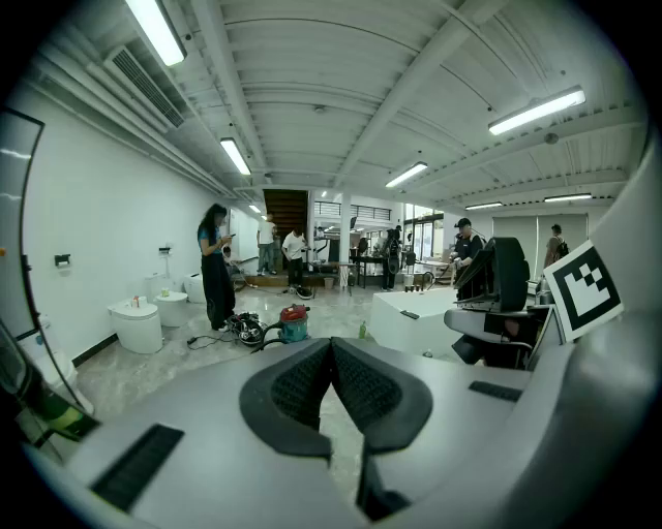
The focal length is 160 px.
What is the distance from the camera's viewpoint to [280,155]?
254.0 centimetres

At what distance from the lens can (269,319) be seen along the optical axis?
2.17 m

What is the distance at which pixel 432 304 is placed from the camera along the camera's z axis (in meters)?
1.48

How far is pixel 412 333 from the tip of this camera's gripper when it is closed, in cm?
145.4

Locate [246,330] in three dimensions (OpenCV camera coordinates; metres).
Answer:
(-0.958, 0.801, 1.633)

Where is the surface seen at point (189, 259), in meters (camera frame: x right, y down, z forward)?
(-2.800, -0.050, 2.557)

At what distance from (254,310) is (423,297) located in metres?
2.54

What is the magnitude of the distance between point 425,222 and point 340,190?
4.14 metres

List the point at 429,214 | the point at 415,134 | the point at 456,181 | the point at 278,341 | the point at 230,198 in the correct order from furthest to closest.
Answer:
1. the point at 429,214
2. the point at 230,198
3. the point at 456,181
4. the point at 415,134
5. the point at 278,341

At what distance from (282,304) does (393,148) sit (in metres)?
3.39

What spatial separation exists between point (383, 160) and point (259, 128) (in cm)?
222.9

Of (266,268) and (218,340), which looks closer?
(218,340)

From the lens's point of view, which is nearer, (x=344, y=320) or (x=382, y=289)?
(x=344, y=320)

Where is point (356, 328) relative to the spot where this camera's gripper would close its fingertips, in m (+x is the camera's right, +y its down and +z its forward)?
(0.389, 0.877, 1.977)

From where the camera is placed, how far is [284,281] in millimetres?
3838

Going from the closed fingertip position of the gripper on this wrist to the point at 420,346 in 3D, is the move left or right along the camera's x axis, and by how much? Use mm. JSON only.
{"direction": "right", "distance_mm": 869}

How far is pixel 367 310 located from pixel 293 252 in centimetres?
201.8

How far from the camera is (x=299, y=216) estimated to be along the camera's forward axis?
15.714ft

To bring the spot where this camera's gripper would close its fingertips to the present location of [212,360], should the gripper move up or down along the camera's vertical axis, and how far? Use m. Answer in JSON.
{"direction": "down", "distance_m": 0.934}

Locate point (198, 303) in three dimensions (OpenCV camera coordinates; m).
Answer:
(-2.480, 0.784, 2.426)

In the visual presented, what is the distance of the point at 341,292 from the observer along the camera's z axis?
144.36 inches

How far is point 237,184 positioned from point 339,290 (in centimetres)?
377.9

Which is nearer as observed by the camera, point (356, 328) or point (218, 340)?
point (218, 340)

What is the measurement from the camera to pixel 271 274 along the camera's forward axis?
3.99 m

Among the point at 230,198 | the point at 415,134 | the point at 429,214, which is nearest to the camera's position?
the point at 415,134

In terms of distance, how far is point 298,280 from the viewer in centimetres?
366.2

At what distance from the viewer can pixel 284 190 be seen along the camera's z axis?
4.07 m
